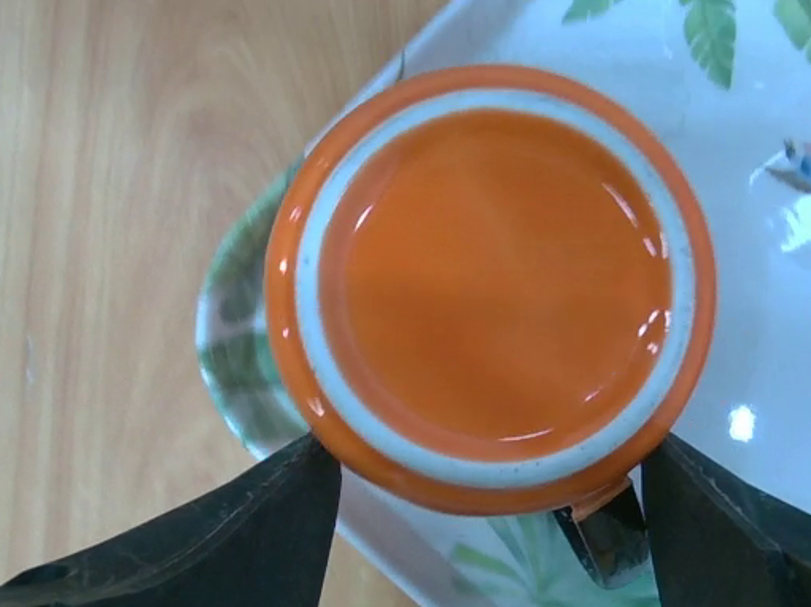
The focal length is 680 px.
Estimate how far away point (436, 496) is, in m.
0.122
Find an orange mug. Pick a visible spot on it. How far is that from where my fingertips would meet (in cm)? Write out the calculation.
Where the fingertips would meet: pixel (463, 450), depth: about 14.9 cm
Orange mug: pixel (490, 293), depth: about 12.7 cm
Ahead = object depth - fingertip depth = 12.7 - 14.9 = -2.2 cm
Right of the fingertips: about 0.6 cm
Down from the fingertips: about -3.2 cm
Straight-line distance = sqrt(ahead^2 + right^2 + down^2) = sqrt((-2.2)^2 + 0.6^2 + (-3.2)^2) = 3.9 cm
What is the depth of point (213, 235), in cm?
19.9
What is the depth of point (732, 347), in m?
0.211
